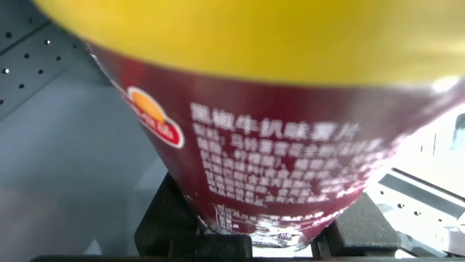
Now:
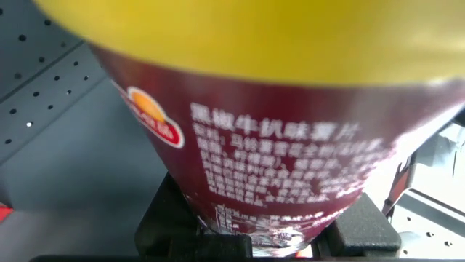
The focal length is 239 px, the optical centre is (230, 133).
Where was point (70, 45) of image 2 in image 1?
[39, 22]
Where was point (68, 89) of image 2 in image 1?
[40, 69]
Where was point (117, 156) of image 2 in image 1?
[91, 134]
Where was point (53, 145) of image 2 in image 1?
[25, 124]
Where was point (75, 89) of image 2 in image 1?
[48, 69]
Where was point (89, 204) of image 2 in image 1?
[63, 179]
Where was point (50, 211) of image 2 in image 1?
[22, 187]
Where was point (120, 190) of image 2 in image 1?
[94, 165]
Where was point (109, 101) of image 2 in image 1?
[83, 82]
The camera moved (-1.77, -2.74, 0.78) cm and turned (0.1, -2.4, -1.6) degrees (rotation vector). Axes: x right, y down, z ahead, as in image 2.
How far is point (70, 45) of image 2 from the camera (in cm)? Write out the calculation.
In image 1: (39, 22)
Lens distortion: small
With the camera's turn undone = (39, 22) rotated by (-0.1, 2.4, 1.6) degrees = (58, 21)
Parallax in y = 21 - 45 = -24 px
Pixels from centre = 21 - 133 = -112 px
Depth = (focal length × move down - pixels from centre × move ahead) / parallax = (239 × (-2.74) - (-112) × 0.78) / (-24) = (-654.86 - (-87.36)) / (-24) = -567.5 / (-24) = 23.6 cm
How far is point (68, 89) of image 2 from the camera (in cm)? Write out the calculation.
In image 1: (40, 69)
Lens distortion: small
With the camera's turn undone = (40, 69) rotated by (-0.1, 2.4, 1.6) degrees = (58, 66)
Parallax in y = 66 - 89 = -23 px
Pixels from centre = 66 - 133 = -67 px
Depth = (focal length × move down - pixels from centre × move ahead) / parallax = (239 × (-2.74) - (-67) × 0.78) / (-23) = (-654.86 - (-52.26)) / (-23) = -602.6 / (-23) = 26.2 cm
